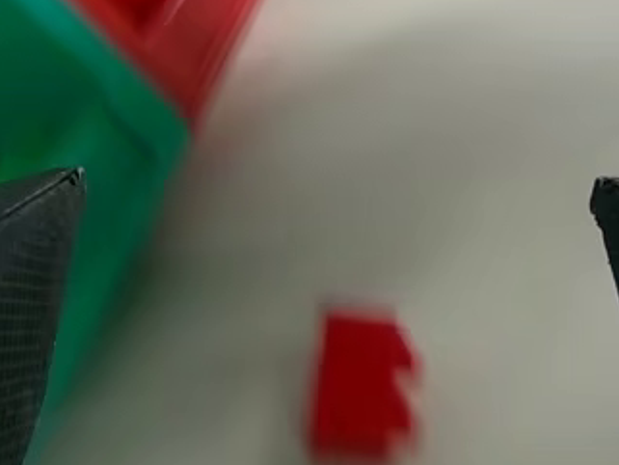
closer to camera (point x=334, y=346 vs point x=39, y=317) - point x=39, y=317
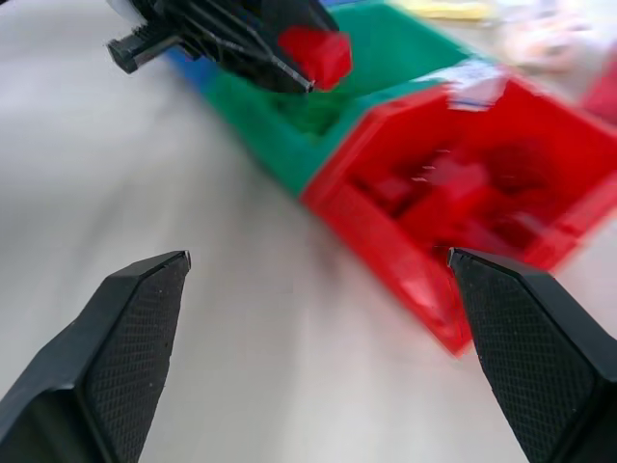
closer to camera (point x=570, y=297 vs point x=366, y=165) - point x=570, y=297
